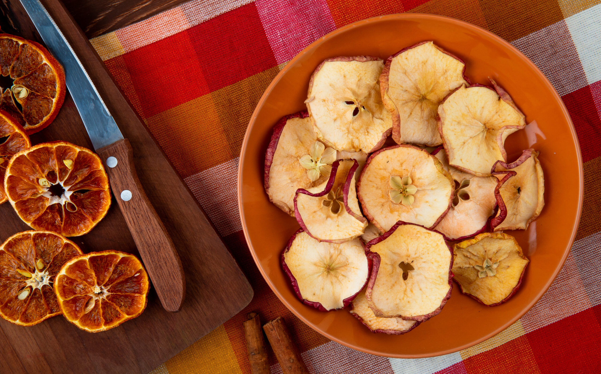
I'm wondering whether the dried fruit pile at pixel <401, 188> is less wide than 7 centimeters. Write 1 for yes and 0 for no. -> 0
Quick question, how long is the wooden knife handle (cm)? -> 11.8 centimeters
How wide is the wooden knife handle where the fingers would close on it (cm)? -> 2.1 centimeters
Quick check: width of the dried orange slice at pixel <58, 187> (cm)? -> 7.1 centimeters
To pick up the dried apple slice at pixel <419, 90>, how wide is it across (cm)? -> 5.5 centimeters
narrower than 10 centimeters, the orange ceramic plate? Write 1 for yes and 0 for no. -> 0
